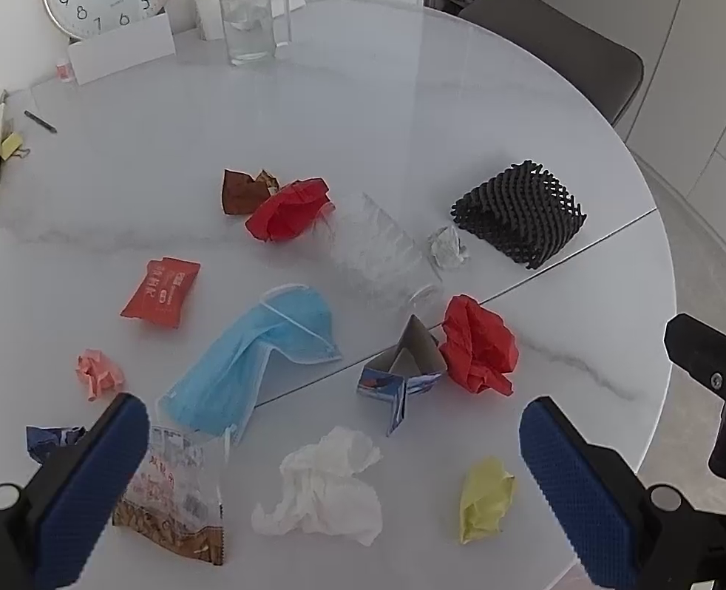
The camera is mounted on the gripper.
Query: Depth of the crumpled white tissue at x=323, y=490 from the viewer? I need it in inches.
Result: Approximately 11.9 in
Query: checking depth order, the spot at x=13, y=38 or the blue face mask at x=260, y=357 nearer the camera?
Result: The blue face mask at x=260, y=357
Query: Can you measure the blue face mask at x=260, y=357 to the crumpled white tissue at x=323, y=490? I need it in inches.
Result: Approximately 4.2 in
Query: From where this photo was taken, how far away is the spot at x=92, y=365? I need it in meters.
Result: Approximately 0.340 m
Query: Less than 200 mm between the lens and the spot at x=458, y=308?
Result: No
